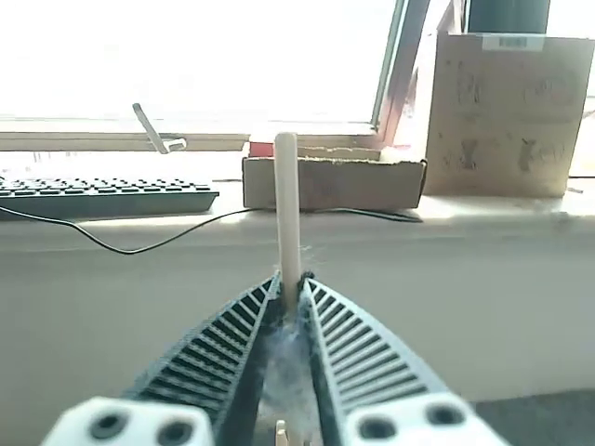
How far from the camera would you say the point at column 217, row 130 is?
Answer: 78.2cm, roughly.
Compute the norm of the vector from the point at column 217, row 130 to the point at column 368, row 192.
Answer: About 43.7cm, straight-line.
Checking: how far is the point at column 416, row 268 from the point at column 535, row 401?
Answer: Around 28.2cm, point to point.
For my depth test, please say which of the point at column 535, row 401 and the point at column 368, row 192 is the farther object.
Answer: The point at column 535, row 401 is the farther one.
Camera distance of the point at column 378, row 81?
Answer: Around 79.5cm.
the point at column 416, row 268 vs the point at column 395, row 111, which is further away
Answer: It would be the point at column 395, row 111.
